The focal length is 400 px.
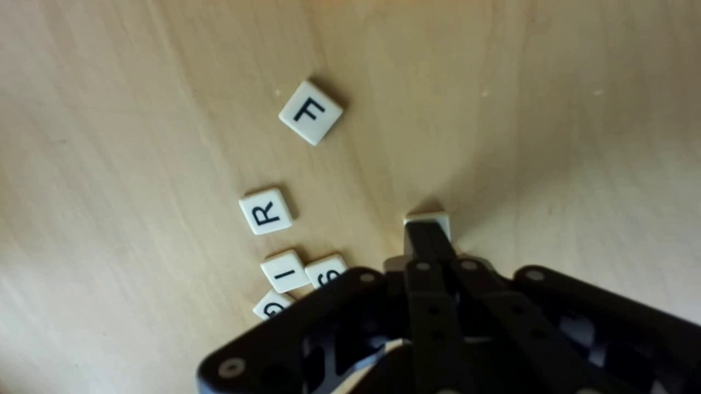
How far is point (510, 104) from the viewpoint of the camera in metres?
0.150

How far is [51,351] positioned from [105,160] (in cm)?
13.9

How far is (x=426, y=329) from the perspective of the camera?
3.56 inches

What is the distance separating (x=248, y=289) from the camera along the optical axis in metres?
0.201

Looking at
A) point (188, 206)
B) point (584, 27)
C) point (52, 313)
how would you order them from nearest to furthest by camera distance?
point (584, 27)
point (188, 206)
point (52, 313)

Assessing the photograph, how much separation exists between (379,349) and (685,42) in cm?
14.4

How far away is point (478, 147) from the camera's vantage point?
158 mm

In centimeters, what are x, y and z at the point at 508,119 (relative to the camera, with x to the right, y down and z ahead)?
(5.9, -3.1, 15.2)

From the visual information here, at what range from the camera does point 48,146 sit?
180 millimetres

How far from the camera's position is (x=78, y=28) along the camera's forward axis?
15.6cm

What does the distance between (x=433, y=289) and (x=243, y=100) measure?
0.104 meters

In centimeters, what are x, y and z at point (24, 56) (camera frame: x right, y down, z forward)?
(-13.4, -5.8, 16.4)

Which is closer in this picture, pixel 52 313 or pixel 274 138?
pixel 274 138

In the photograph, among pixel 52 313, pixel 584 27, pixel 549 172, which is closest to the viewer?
pixel 584 27

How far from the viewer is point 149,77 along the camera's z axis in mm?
161

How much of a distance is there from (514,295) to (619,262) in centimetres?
10.1

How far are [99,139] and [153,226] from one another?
45 millimetres

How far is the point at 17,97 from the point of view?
0.172m

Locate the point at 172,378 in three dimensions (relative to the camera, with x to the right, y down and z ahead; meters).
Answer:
(-0.106, 0.105, 0.236)

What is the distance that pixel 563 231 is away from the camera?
17.0 centimetres

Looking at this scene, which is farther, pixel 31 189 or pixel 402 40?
pixel 31 189

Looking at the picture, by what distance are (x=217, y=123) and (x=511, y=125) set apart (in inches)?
4.61

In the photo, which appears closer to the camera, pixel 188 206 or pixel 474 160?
pixel 474 160
